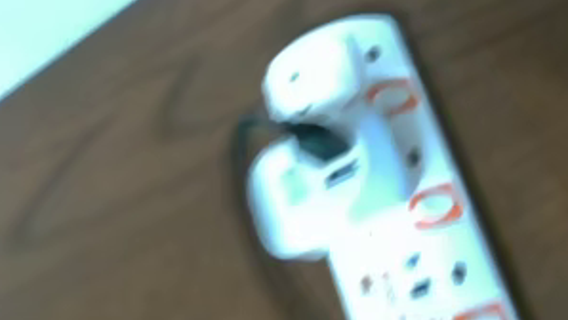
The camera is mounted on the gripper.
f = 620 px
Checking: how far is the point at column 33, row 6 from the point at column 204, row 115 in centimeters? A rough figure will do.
13 cm

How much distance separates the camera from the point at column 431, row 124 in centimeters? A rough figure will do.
27 cm

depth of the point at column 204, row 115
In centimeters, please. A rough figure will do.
36 cm

